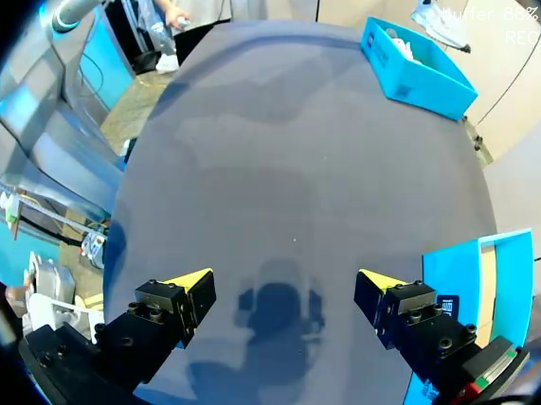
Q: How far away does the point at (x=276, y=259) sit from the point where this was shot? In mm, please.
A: 303
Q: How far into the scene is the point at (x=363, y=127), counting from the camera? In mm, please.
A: 383
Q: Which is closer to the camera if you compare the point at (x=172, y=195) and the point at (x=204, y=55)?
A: point at (x=172, y=195)
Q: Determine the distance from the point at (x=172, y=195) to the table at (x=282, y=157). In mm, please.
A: 223
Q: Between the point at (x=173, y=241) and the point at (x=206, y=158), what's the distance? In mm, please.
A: 171
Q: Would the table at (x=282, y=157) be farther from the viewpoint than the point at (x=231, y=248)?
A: yep
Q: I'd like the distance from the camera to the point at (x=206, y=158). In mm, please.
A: 375
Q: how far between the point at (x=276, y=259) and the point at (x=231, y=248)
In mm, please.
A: 74
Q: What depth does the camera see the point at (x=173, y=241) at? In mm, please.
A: 322
